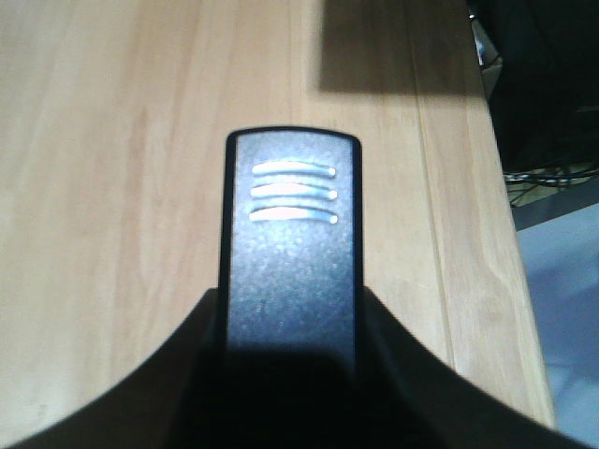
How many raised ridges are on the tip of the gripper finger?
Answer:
There are three ridges.
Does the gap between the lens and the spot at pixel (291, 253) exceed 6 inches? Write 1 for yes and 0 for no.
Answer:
0
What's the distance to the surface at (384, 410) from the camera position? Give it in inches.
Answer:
around 2.7 inches
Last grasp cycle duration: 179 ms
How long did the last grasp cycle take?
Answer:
179 ms
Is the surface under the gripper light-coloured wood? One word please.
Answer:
Yes
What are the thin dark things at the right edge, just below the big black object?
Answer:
They look like dark cables.
